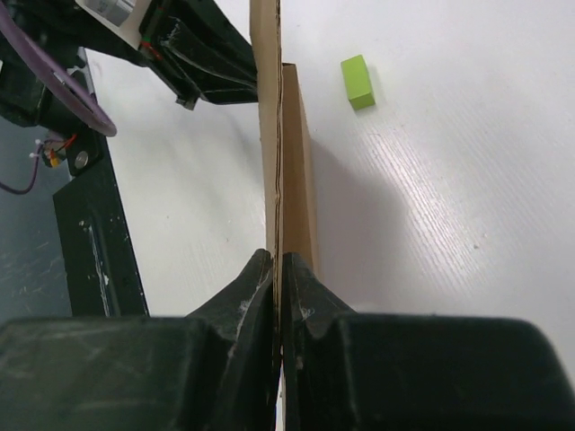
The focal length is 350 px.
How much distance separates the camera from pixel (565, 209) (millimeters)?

298 millimeters

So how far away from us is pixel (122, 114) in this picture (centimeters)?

56.2 centimeters

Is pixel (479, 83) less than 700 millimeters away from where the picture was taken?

yes

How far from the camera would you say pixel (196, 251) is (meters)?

0.448 meters

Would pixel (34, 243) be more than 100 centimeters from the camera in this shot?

no

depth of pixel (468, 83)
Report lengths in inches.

13.9 inches

